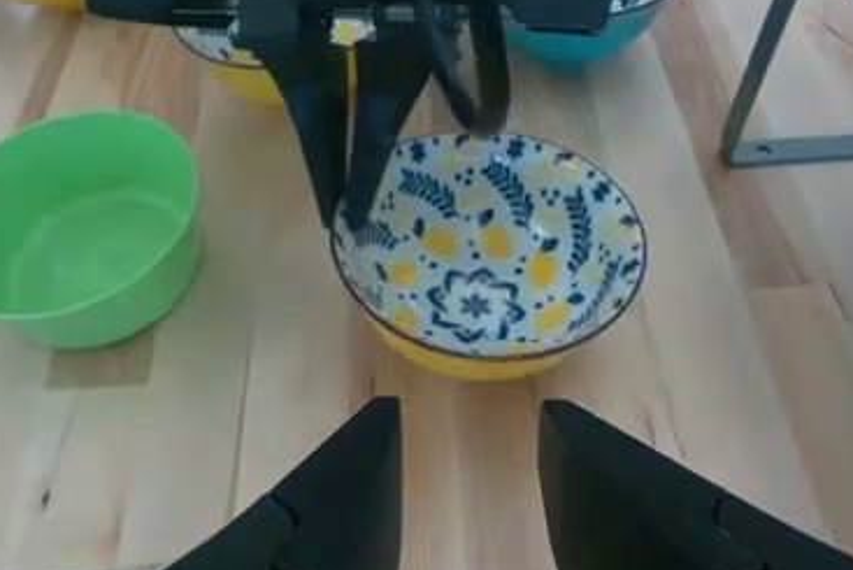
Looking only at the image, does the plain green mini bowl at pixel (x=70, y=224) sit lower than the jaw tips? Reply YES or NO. NO
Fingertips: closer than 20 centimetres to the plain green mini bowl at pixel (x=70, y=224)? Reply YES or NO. NO
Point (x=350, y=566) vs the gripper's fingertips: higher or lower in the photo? lower
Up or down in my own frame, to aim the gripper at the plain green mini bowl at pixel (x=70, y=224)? down
